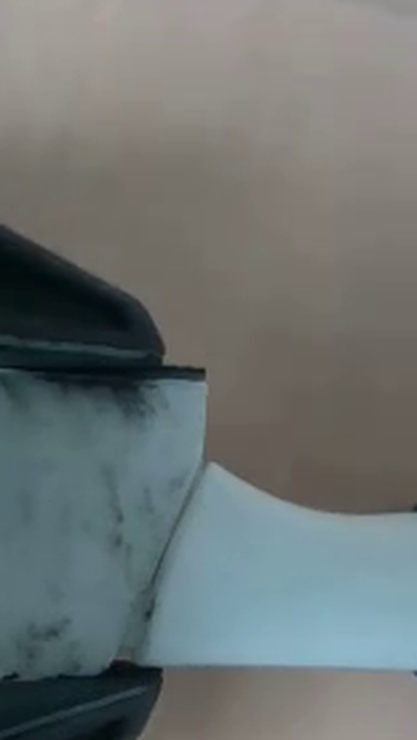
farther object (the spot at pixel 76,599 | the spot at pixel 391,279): The spot at pixel 391,279
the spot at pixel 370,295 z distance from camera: 18.0 cm
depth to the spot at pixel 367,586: 12.4 cm
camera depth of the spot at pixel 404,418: 18.1 cm
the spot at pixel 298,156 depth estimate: 17.6 cm
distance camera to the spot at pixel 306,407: 17.5 cm
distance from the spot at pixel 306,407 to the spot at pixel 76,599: 7.3 cm
